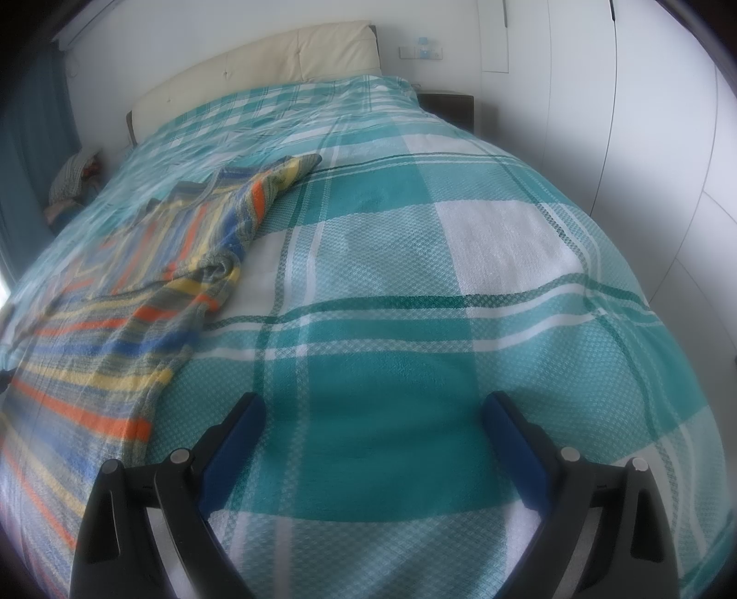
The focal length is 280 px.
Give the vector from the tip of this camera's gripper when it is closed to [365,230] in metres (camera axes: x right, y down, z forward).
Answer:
(-0.005, -0.088, 0.034)

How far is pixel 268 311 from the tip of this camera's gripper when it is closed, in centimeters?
6.6

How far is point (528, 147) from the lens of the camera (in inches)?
40.35

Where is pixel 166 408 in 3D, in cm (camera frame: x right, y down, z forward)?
(-9.1, 4.0, 9.7)

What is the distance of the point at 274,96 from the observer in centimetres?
99.6

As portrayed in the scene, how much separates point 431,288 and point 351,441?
0.247ft

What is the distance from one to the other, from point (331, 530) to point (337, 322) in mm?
80

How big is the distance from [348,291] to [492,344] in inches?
2.64

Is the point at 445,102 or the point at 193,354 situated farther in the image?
the point at 445,102

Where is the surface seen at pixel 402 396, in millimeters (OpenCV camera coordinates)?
(10, 27, 95)

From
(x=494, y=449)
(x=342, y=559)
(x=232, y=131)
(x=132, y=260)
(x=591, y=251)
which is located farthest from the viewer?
(x=232, y=131)

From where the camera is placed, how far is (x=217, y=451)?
0.065m

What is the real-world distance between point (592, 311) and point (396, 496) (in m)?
0.116

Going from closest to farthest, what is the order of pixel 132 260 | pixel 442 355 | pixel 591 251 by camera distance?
1. pixel 442 355
2. pixel 591 251
3. pixel 132 260

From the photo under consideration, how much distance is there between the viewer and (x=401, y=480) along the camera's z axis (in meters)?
0.078

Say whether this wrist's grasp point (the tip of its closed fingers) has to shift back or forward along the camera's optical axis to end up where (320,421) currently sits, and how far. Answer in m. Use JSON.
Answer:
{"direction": "back", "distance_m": 0.036}

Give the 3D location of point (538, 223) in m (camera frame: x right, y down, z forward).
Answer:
(0.106, -0.060, 0.151)

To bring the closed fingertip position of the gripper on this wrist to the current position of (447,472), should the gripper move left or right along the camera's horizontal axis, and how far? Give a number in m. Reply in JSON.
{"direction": "right", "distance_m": 0.023}

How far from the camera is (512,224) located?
0.500ft

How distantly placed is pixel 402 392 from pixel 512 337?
5.2 cm

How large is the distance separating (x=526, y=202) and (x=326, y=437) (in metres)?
0.189

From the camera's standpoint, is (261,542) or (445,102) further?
(445,102)

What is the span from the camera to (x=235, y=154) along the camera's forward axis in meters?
0.387

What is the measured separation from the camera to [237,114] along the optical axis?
0.985 m

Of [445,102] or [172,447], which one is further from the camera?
[445,102]

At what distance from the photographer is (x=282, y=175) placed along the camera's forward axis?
0.679 ft

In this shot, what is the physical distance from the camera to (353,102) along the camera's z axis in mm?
746
